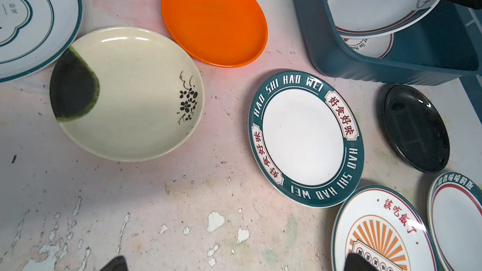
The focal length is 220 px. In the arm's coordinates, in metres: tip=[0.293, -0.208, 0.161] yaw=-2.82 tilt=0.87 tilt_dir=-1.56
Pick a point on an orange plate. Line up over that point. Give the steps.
Orange plate: at (214, 17)
Where the gripper would land: (182, 240)
Gap right in the image ≈ 0.024 m
Gap up in the image ≈ 0.280 m
Image right, in the arm's axes = (cos(yaw), sin(yaw)) = (cos(-2.82), sin(-2.82)) = (-0.949, -0.316)
Image up, in the arm's axes = (-sin(yaw), cos(yaw)) = (0.316, -0.949)
Move = gap right × image right + gap up × image up = 0.024 × (-0.949, -0.316) + 0.280 × (0.316, -0.949) = (0.066, -0.273) m
Goal = tip + move = (0.293, -0.208) + (0.066, -0.273) = (0.359, -0.481) m
Distance to move = √(0.066² + (-0.273)²) = 0.281 m
Already lined up (within 0.02 m)? 0.281 ≥ 0.02, so no
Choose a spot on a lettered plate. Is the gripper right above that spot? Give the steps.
Lettered plate: at (303, 129)
Where the gripper would land: (182, 240)
Gap right in the image ≈ 0.161 m
Gap up in the image ≈ 0.132 m
Image right, in the arm's axes = (cos(yaw), sin(yaw)) = (cos(-2.82), sin(-2.82)) = (-0.949, -0.316)
Image up, in the arm's axes = (-sin(yaw), cos(yaw)) = (0.316, -0.949)
Move = gap right × image right + gap up × image up = 0.161 × (-0.949, -0.316) + 0.132 × (0.316, -0.949) = (-0.111, -0.176) m
Goal = tip + move = (0.293, -0.208) + (-0.111, -0.176) = (0.182, -0.384) m
Distance to move = √((-0.111)² + (-0.176)²) = 0.208 m
Lined up (within 0.02 m)? 0.208 ≥ 0.02, so no
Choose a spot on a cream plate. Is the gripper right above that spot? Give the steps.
Cream plate: at (126, 91)
Where the gripper would land: (182, 240)
Gap right in the image ≈ -0.076 m
Gap up in the image ≈ 0.150 m
Image right, in the arm's axes = (cos(yaw), sin(yaw)) = (cos(-2.82), sin(-2.82)) = (-0.949, -0.316)
Image up, in the arm's axes = (-sin(yaw), cos(yaw)) = (0.316, -0.949)
Move = gap right × image right + gap up × image up = -0.076 × (-0.949, -0.316) + 0.150 × (0.316, -0.949) = (0.120, -0.118) m
Goal = tip + move = (0.293, -0.208) + (0.120, -0.118) = (0.413, -0.326) m
Distance to move = √(0.120² + (-0.118)²) = 0.168 m
Lined up (within 0.02 m)? 0.168 ≥ 0.02, so no
